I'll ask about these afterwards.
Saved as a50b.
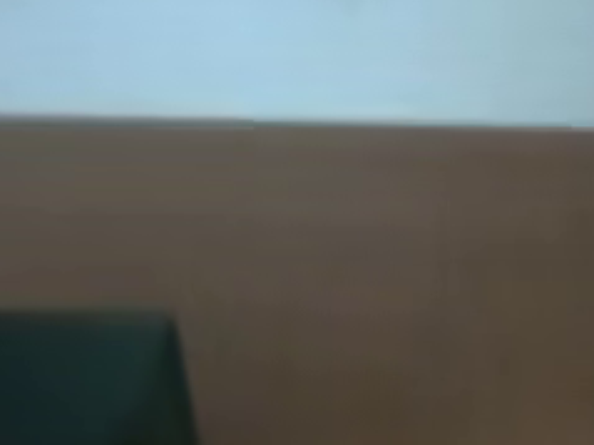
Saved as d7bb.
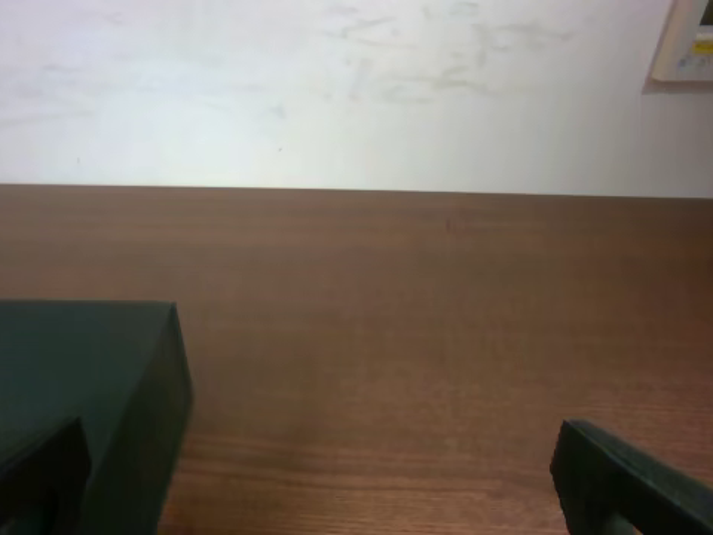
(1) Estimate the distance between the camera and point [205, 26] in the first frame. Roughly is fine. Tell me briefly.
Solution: 0.63 m from the camera.
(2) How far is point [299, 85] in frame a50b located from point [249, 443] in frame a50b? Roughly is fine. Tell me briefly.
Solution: Approximately 0.36 m.
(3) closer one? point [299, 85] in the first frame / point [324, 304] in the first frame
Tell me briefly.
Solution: Closer: point [324, 304] in the first frame
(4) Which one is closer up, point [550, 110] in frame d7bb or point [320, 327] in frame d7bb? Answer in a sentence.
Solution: Point [320, 327] in frame d7bb is closest.
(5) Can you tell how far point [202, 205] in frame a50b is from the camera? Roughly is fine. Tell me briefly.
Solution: Depth: 0.54 m.
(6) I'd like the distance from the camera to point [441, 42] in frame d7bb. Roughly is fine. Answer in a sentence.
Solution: I'd say 0.55 m.
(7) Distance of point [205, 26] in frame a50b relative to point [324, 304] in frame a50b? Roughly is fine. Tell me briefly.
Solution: Just about 0.29 m.
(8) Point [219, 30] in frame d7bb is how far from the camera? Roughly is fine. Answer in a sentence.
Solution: I'd say 0.54 m.
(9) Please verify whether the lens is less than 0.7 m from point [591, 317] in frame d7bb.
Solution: Yes
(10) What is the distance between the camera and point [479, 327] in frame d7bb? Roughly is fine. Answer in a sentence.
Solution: Its depth is about 0.40 m.
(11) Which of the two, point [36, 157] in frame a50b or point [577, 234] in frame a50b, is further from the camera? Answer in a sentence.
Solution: Point [36, 157] in frame a50b is the more distant one.
